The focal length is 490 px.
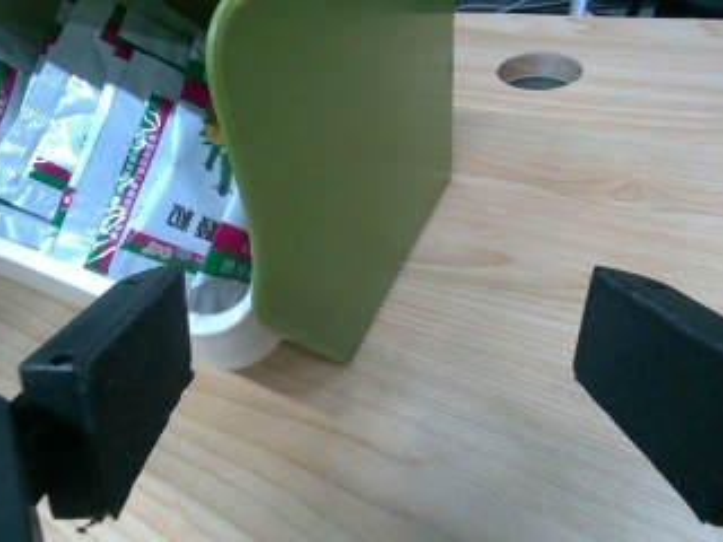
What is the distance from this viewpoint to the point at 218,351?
0.12 m

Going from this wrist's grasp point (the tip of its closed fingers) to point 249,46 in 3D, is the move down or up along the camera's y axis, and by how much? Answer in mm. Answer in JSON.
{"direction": "up", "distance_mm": 47}

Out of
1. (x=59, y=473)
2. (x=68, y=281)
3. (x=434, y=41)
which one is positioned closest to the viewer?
(x=59, y=473)

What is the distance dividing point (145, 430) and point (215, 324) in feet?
0.16

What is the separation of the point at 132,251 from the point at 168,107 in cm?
4.8

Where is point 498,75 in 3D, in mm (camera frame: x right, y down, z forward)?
(86, -124, 316)

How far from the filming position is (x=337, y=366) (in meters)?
0.18

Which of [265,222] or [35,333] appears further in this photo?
[35,333]

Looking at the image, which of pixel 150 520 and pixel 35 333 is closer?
pixel 150 520

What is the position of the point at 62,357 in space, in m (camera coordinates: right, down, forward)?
(-0.038, 0.011, 0.059)

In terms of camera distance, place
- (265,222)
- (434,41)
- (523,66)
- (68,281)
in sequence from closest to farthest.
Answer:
(265,222) → (68,281) → (434,41) → (523,66)

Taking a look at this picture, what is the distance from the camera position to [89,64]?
154 millimetres

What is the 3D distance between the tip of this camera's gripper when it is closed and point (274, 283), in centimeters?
2.4

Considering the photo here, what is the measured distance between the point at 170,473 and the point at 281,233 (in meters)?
0.10

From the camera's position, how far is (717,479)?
67 mm

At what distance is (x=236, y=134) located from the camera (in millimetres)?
91

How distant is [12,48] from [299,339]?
0.14m

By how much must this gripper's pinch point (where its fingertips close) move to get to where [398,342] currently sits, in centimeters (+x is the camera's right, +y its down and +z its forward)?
(1.1, 2.0, 7.2)

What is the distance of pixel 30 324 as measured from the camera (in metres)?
0.21

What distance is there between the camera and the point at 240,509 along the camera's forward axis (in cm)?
15.0

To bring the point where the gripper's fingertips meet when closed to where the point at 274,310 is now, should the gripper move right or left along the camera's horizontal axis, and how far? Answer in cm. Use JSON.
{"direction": "left", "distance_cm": 2.4}

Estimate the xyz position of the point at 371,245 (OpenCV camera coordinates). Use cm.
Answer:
(0.3, -0.9, 17.0)

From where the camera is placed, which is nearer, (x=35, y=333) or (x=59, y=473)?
(x=59, y=473)

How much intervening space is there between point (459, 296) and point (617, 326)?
0.369 feet

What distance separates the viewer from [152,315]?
74mm

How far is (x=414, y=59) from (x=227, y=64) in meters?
0.10

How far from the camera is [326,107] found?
119 mm
